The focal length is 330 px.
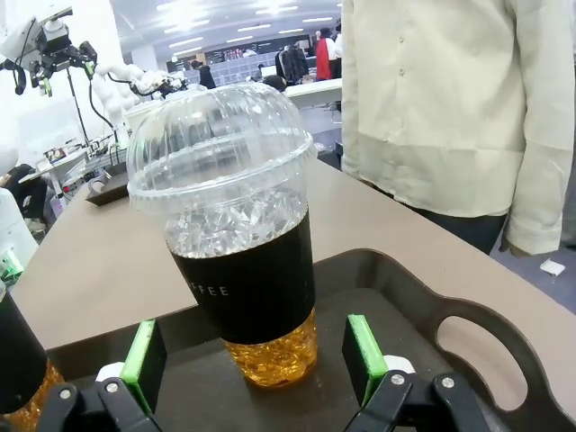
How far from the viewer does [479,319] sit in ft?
0.594

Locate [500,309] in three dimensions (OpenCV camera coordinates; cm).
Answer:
(17.0, 6.8, 21.6)

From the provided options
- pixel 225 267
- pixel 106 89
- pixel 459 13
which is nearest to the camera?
pixel 225 267

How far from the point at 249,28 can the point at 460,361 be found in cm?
656.5

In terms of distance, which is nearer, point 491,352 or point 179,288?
point 491,352

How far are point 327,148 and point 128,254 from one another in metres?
2.152

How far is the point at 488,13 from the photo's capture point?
317 mm

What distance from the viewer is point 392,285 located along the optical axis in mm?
253

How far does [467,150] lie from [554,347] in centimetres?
33.5

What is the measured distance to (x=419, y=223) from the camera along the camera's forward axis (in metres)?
0.353

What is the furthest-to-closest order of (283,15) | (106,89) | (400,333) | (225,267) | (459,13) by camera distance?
1. (283,15)
2. (106,89)
3. (459,13)
4. (400,333)
5. (225,267)

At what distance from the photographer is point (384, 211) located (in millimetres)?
393

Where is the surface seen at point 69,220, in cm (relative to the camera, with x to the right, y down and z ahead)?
(-49.0, -0.9, 61.8)

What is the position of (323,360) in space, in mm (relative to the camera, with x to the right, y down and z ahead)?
(25, 96, 214)

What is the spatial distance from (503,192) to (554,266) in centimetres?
136.3

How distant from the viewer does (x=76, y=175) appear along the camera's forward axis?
7.794 feet

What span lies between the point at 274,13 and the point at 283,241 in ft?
21.820

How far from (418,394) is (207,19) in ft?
21.187

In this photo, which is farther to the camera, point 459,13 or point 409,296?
point 459,13

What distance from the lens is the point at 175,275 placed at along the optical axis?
1.144 ft

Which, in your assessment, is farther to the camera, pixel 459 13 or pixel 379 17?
pixel 379 17

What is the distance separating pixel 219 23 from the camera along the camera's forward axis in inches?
204.92

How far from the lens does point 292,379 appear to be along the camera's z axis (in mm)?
197
